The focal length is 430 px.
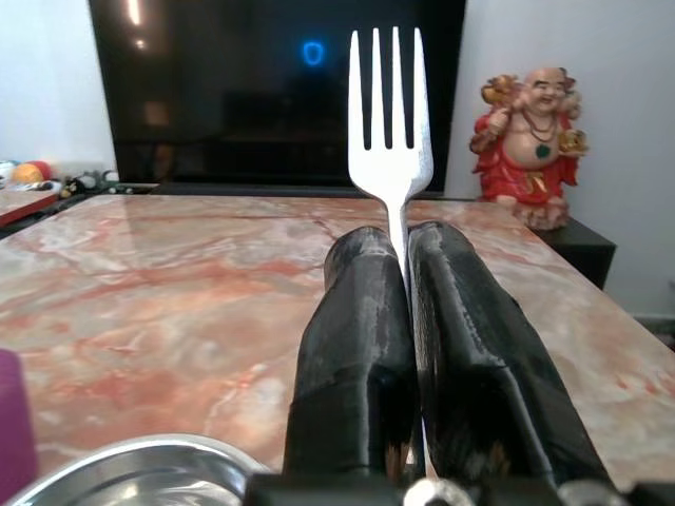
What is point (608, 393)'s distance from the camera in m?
0.350

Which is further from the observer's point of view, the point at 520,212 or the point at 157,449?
the point at 520,212

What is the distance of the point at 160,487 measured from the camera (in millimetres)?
223

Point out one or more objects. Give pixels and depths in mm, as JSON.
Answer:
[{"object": "silver fork", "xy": [391, 169], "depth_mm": 113}]

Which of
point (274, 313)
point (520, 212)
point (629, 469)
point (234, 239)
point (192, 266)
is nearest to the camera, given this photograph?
point (629, 469)

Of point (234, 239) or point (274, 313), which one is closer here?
point (274, 313)

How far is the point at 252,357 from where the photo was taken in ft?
1.269

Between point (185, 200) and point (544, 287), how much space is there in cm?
69.1

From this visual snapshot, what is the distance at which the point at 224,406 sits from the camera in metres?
0.329

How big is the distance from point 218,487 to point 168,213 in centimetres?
66.6

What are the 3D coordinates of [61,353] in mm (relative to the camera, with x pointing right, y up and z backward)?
(-253, -94, -389)

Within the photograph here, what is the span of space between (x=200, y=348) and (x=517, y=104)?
3.610 ft

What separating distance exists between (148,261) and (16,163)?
1.257 m

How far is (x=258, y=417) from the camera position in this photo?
319mm

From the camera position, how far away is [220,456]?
8.95 inches

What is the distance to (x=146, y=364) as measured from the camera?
0.376 m

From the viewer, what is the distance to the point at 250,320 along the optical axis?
1.455ft

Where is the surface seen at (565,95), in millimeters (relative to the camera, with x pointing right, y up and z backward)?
(626, 427, -1164)
